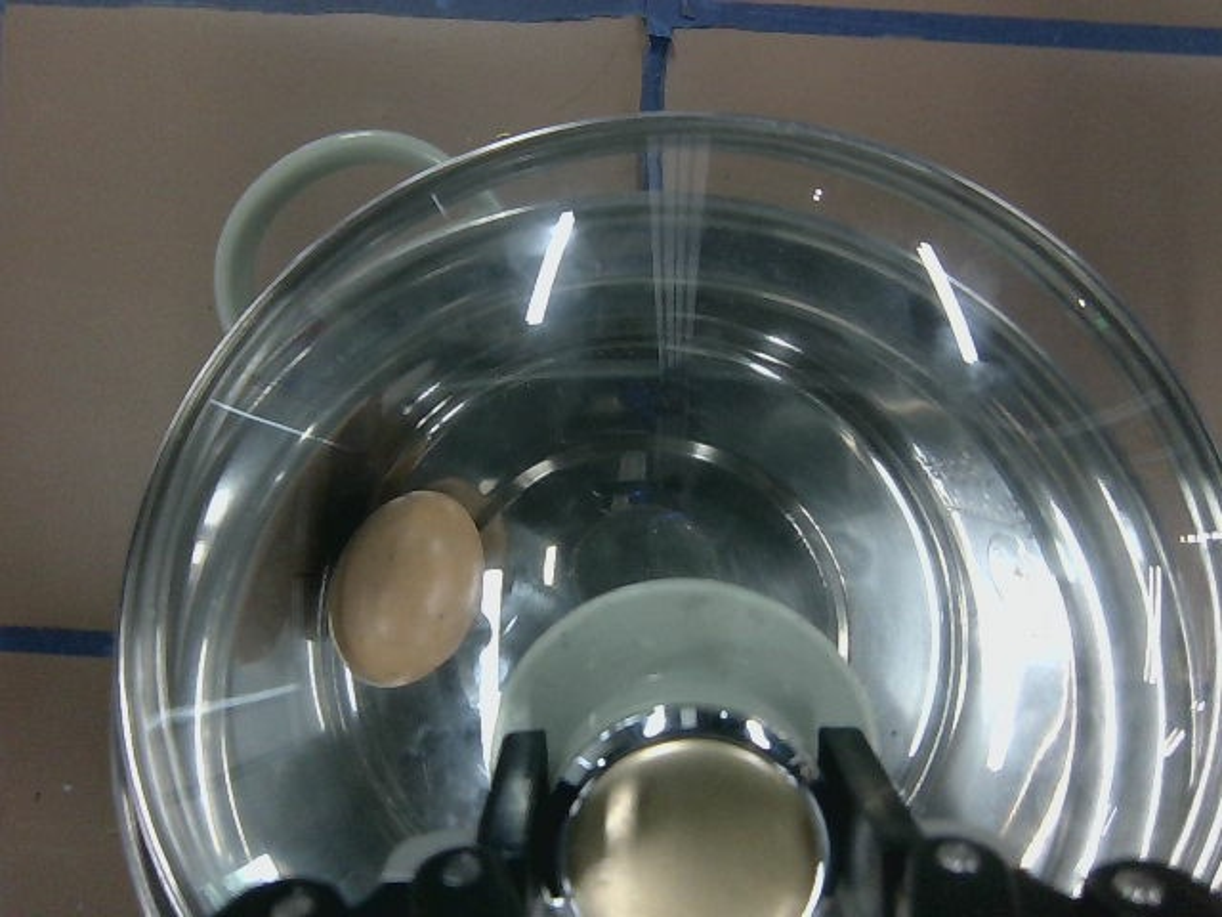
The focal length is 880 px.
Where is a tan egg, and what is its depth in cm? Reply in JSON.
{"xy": [405, 583], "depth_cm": 24.5}
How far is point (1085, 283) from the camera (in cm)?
18.5
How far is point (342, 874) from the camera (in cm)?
23.5
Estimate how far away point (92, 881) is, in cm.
33.4
